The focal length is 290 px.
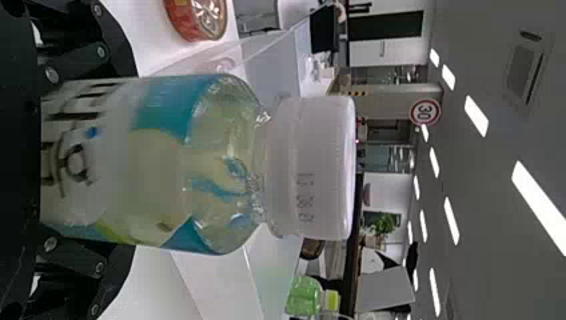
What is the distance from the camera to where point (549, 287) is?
2.933 meters

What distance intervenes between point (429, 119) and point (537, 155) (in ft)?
5.281

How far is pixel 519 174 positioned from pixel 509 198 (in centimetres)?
43.8

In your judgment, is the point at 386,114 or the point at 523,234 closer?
the point at 523,234

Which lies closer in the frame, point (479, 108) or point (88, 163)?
point (88, 163)

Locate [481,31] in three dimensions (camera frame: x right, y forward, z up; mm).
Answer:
(3191, 4614, 2066)

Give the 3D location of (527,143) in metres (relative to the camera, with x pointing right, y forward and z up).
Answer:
(2.803, 3.279, 0.180)

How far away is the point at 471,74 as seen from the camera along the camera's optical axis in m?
4.984

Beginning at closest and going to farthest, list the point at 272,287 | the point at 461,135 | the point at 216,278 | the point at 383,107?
the point at 216,278 < the point at 272,287 < the point at 461,135 < the point at 383,107

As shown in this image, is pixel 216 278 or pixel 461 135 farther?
pixel 461 135

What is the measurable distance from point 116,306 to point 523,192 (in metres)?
4.249

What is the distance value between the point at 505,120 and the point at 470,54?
6.187ft

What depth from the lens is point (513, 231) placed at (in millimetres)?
3573

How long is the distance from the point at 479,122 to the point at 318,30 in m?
4.448

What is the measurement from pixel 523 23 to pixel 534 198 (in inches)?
81.63

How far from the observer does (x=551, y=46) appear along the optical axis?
2.902m

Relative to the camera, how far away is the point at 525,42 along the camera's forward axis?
3343mm

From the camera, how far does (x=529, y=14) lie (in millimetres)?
3316

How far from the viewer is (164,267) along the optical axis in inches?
11.39

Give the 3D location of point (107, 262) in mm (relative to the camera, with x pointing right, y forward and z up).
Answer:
(-71, 116, -42)

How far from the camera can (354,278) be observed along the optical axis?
1.365 m

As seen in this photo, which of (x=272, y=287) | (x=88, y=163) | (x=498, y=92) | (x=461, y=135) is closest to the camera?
(x=88, y=163)

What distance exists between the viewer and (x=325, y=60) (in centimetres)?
164.5
